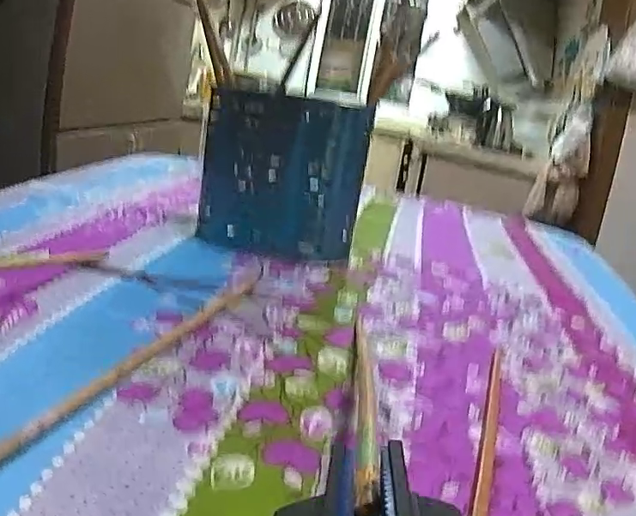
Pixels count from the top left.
Which is nearer in depth, the holder at (x=283, y=177) or pixel (x=432, y=132)? Answer: the holder at (x=283, y=177)
What is the distance between the camera and pixel (x=537, y=236)? Roughly is fine. Answer: 742 millimetres
quick q: pixel (x=105, y=222) under 230 millimetres from the cam? Return a boolean. Answer: false
Give me the depth of pixel (x=212, y=437). Roughly is fine. Answer: 214 millimetres
camera to pixel (x=478, y=354) distance pls
Roughly is fine. Answer: 327 millimetres
I'd like the distance from the camera to pixel (x=352, y=285). Roughly is fine. Answer: 414 millimetres
What's the camera depth reading for pixel (x=464, y=508)? Roughly is fine. Answer: 189 millimetres
Please determine how far apart the holder at (x=283, y=177) and pixel (x=432, y=132) are. Roughly is fine. Answer: 2169 millimetres
